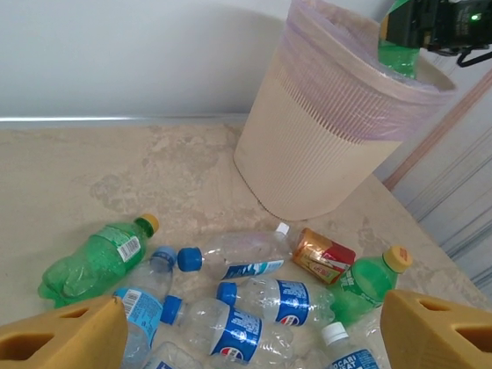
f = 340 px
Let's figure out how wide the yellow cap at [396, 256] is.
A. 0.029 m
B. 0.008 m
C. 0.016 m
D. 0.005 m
A
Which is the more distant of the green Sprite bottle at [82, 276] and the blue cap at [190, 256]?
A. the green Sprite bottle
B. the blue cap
B
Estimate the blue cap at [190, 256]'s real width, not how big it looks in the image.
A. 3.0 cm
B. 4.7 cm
A
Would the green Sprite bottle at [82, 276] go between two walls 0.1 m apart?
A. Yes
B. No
A
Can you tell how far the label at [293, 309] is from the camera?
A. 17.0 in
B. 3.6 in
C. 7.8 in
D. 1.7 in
A
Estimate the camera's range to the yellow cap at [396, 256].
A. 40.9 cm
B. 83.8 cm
A
